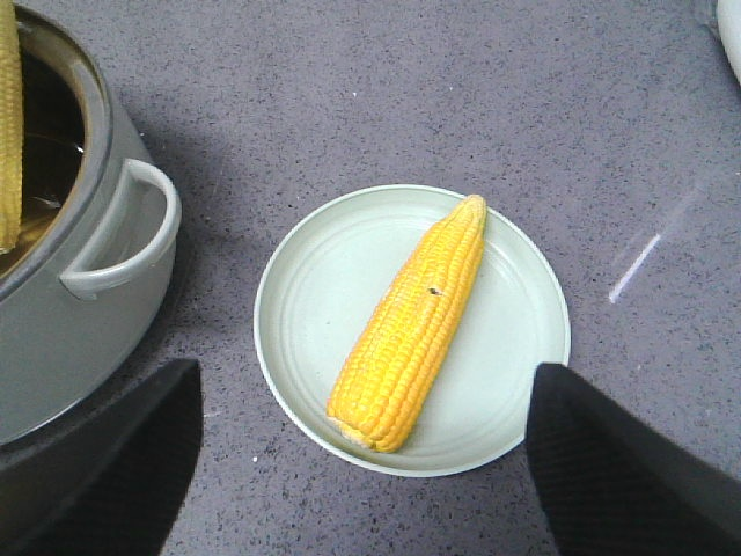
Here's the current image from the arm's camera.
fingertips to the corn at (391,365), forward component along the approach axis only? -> 173mm
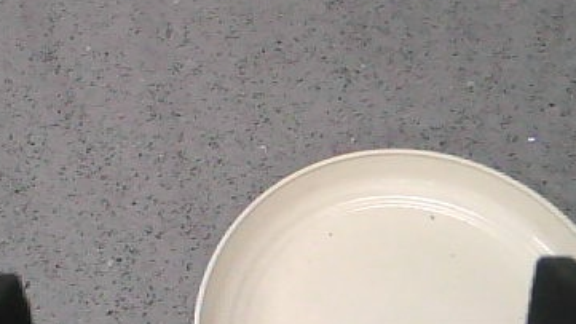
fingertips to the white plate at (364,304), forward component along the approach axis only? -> 221mm
